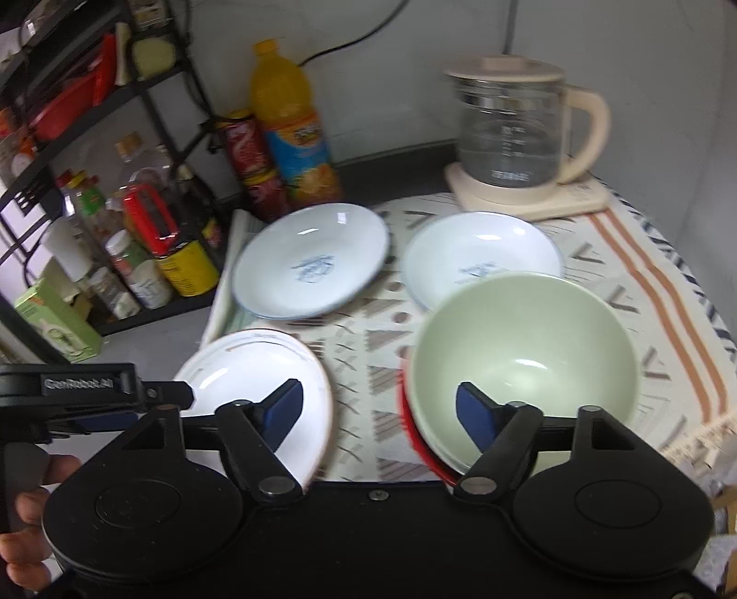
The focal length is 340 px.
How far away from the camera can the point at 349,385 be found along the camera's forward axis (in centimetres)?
31.5

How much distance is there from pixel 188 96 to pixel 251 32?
0.436 feet

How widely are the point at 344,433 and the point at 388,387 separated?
0.059 meters

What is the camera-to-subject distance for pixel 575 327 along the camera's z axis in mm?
223

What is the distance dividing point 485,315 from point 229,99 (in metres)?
0.464

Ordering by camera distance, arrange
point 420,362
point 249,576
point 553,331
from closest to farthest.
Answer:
1. point 249,576
2. point 420,362
3. point 553,331

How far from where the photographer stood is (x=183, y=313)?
441mm

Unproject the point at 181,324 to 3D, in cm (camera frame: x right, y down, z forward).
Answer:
(-28.0, 3.1, 43.0)

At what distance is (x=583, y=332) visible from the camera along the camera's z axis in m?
0.219

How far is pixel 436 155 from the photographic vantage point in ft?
1.685

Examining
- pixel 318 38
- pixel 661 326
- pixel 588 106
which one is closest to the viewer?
pixel 661 326

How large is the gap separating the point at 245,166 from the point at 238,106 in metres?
0.099

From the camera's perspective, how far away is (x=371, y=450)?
0.271 meters

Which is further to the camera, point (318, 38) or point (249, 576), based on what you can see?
point (318, 38)

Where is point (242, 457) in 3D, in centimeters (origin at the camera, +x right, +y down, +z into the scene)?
(-2.9, 3.3, 6.4)

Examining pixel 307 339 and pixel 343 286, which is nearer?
pixel 307 339

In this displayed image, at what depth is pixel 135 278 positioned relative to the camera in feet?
1.335

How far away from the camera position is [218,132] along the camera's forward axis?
0.403 m

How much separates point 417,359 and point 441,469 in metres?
0.070

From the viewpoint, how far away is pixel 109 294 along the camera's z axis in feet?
1.344

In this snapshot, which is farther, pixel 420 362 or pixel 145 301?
pixel 145 301

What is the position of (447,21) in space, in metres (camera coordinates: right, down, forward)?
(0.101, -0.408, 0.365)

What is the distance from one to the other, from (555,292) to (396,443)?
17.6 cm
